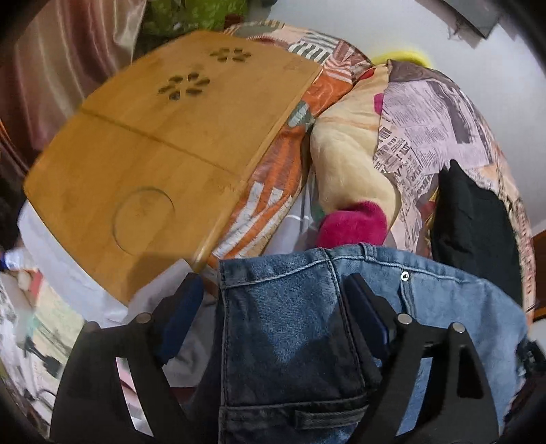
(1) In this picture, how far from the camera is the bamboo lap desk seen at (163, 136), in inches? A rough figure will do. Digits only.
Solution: 8
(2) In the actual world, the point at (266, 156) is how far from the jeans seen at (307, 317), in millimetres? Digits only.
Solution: 210
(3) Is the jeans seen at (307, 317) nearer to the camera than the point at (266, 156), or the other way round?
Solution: jeans seen at (307, 317)
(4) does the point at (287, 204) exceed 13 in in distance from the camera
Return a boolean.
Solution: false
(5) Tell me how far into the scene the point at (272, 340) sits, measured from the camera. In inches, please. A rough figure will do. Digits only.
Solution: 4
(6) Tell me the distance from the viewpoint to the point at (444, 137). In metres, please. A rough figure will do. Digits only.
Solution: 0.26
